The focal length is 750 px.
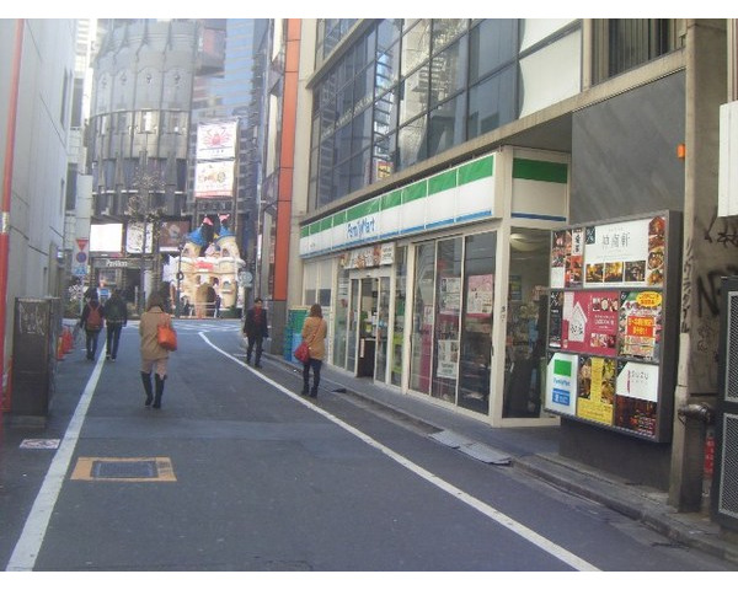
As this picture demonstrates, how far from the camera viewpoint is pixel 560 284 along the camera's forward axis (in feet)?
28.3

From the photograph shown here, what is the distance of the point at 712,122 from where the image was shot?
6605 mm

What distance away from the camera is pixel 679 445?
6414 millimetres

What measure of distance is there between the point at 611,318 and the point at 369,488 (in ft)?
9.94

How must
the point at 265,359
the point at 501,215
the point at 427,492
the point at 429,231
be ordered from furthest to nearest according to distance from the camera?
the point at 265,359 > the point at 429,231 > the point at 501,215 > the point at 427,492

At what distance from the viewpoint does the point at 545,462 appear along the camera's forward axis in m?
8.21

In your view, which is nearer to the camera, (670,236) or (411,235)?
(670,236)

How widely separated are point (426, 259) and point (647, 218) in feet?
21.6

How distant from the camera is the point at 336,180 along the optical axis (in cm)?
2047

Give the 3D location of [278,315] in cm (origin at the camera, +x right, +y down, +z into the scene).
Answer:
(-279, 63, 2302)

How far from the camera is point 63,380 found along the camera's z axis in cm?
1388

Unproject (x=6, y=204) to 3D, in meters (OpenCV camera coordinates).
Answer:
(-3.44, -0.86, 7.09)

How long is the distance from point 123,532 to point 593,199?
585cm

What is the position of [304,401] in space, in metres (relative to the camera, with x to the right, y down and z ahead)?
(-1.11, 1.82, 12.77)

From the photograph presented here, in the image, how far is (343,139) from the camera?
785 inches

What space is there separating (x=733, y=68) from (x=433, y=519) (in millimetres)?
4489

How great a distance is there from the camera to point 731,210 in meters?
5.92

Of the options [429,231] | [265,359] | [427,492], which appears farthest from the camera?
[265,359]

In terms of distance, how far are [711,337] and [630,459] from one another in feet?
5.17

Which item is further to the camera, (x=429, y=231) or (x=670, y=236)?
(x=429, y=231)

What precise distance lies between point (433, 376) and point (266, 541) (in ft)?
26.2

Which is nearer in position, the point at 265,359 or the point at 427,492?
the point at 427,492

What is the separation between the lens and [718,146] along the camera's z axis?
6496mm
